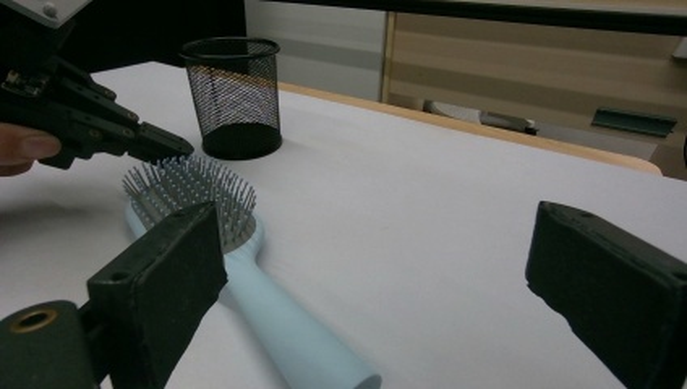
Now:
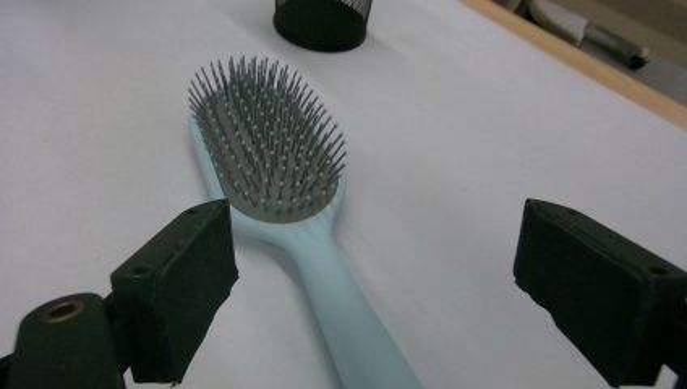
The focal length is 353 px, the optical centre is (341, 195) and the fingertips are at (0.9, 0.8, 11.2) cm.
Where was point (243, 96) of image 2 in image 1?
[175, 182]
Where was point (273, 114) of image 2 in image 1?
[202, 190]
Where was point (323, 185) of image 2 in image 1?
[242, 226]
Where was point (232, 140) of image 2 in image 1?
[165, 210]
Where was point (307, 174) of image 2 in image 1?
[227, 222]
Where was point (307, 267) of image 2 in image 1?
[244, 294]
